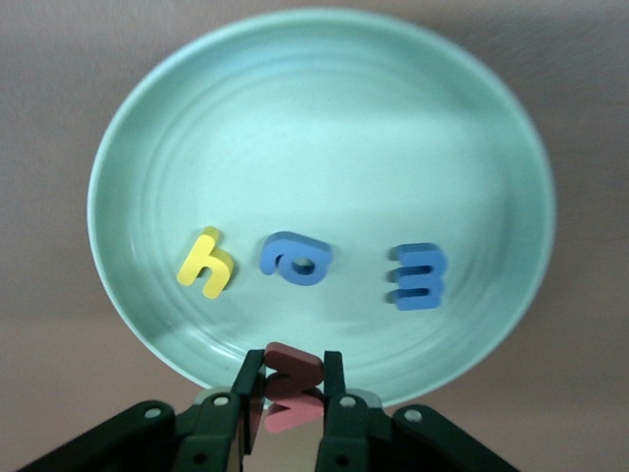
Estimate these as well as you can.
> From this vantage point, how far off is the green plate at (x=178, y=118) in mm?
156mm
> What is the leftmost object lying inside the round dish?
A yellow letter h
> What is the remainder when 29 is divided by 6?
5
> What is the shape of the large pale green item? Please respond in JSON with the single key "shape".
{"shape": "round"}
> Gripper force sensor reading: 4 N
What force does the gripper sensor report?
4 N
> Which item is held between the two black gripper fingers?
The red or pink letter
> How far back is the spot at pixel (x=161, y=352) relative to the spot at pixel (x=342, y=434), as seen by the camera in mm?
98mm
